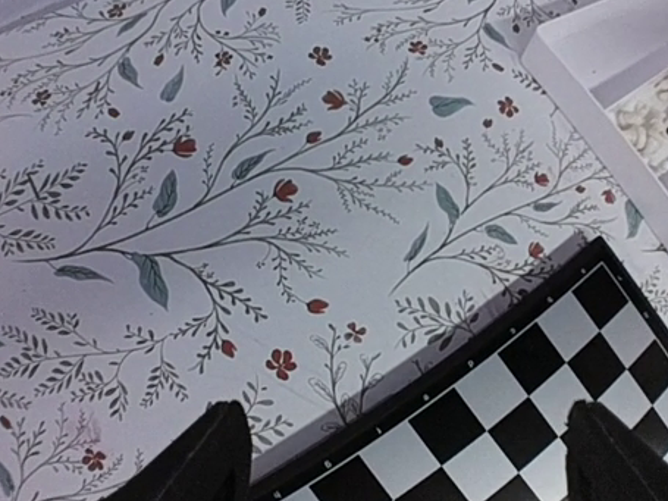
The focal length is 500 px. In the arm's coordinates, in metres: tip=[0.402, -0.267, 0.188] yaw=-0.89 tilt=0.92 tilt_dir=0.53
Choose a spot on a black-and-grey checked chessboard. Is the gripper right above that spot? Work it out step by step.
Black-and-grey checked chessboard: at (458, 456)
Going straight down, the gripper lands at: (343, 415)
Offset right in the picture ≈ 0.060 m
Offset up in the picture ≈ -0.023 m
Picture right, in the arm's axes = (cos(yaw), sin(yaw)) = (cos(-0.89), sin(-0.89)) = (0.629, -0.777)
Picture up, in the arm's axes = (-sin(yaw), cos(yaw)) = (0.777, 0.629)
Move = offset right × picture right + offset up × picture up = 0.060 × (0.629, -0.777) + (-0.023) × (0.777, 0.629) = (0.020, -0.061) m
Target = tip + move = (0.402, -0.267) + (0.020, -0.061) = (0.422, -0.328) m
Distance to move = √(0.020² + (-0.061)²) = 0.064 m
Lined up (within 0.02 m)? 0.064 ≥ 0.02, so no
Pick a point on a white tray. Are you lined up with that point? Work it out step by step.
White tray: at (598, 58)
Going straight down, the gripper lands at: (343, 415)
Offset right in the picture ≈ 0.200 m
Offset up in the picture ≈ 0.276 m
Picture right, in the arm's axes = (cos(yaw), sin(yaw)) = (cos(-0.89), sin(-0.89)) = (0.629, -0.777)
Picture up, in the arm's axes = (-sin(yaw), cos(yaw)) = (0.777, 0.629)
Move = offset right × picture right + offset up × picture up = 0.200 × (0.629, -0.777) + 0.276 × (0.777, 0.629) = (0.340, 0.018) m
Target = tip + move = (0.402, -0.267) + (0.340, 0.018) = (0.742, -0.249) m
Distance to move = √(0.340² + 0.018²) = 0.340 m
Lined up (within 0.02 m)? 0.340 ≥ 0.02, so no
